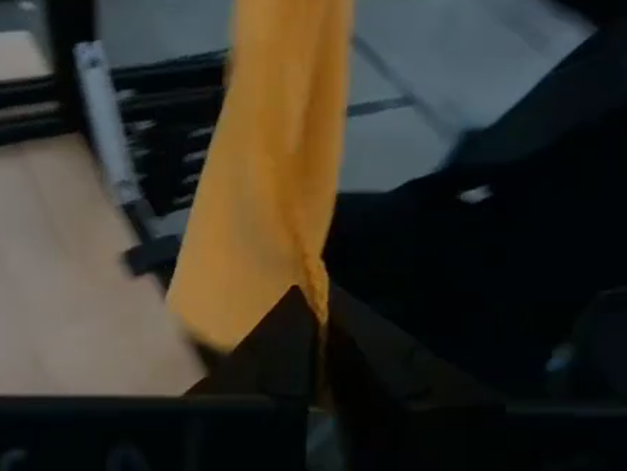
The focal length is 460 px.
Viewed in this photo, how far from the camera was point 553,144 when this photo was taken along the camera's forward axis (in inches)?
27.23

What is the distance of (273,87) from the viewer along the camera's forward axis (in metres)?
0.117

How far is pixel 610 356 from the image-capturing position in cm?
66.3

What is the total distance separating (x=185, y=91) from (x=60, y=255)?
255mm

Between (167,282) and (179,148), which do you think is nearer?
(167,282)

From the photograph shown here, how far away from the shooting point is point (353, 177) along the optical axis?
1863 millimetres

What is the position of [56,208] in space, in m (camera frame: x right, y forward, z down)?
(-0.243, 0.417, -0.025)

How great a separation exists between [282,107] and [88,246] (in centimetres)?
35.2

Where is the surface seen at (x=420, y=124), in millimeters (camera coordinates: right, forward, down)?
(510, 2257, -536)

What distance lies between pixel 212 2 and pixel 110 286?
83.27 inches

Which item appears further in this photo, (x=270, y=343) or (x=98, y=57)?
(x=98, y=57)

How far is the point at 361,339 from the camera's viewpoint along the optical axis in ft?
0.256

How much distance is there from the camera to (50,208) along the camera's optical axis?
0.415 metres

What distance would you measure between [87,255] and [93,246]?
0.010 metres

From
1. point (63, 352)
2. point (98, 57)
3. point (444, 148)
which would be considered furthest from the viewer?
point (444, 148)

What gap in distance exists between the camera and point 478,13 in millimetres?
3403

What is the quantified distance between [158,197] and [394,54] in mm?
2376

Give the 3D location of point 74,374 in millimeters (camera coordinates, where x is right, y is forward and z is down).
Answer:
(-184, 341, 107)

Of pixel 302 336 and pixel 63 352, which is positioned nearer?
pixel 302 336

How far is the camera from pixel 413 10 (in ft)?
9.997

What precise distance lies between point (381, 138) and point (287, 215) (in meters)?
2.033

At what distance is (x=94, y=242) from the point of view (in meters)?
0.410

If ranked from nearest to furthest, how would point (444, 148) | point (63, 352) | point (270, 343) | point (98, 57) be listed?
point (270, 343) < point (63, 352) < point (98, 57) < point (444, 148)
